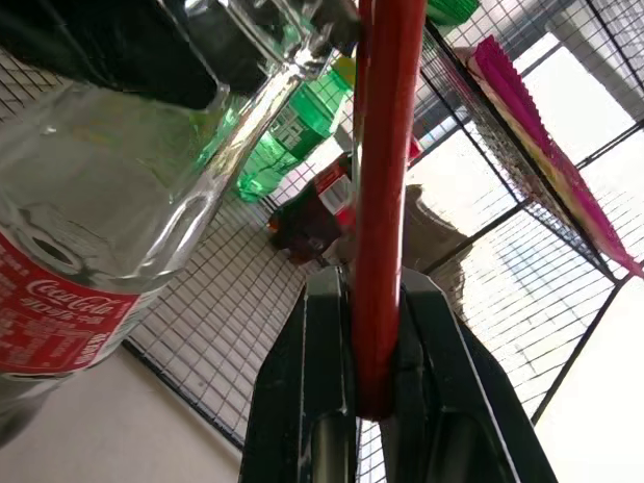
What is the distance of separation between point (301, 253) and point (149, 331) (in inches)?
7.46

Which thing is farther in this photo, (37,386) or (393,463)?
(37,386)

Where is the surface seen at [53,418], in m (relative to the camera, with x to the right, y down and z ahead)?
(-0.104, 0.069, 0.156)

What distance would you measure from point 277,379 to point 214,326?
20.2 cm

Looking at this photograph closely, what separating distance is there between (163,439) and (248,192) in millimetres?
248

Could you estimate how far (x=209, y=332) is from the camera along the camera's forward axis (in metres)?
0.248

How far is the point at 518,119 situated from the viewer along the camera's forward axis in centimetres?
21.7

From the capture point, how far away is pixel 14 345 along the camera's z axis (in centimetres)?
10.5

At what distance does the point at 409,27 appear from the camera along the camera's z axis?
6.2 centimetres

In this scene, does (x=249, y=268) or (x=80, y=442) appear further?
(x=249, y=268)

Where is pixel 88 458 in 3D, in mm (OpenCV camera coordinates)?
(-91, 85, 157)

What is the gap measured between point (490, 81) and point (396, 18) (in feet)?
0.581

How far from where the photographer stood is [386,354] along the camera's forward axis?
0.067 m

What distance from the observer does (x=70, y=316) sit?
0.104m

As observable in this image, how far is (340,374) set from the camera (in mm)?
63

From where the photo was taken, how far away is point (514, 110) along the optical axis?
0.706 feet

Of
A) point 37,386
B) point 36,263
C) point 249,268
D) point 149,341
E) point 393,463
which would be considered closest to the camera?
point 393,463

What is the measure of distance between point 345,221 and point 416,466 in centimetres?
30.7

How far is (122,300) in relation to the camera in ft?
0.355

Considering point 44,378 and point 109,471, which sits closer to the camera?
point 44,378

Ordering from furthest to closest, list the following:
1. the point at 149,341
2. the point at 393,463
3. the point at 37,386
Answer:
the point at 149,341, the point at 37,386, the point at 393,463

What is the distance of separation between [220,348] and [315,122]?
213mm

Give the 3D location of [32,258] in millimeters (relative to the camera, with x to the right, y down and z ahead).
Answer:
(-67, 4, 93)
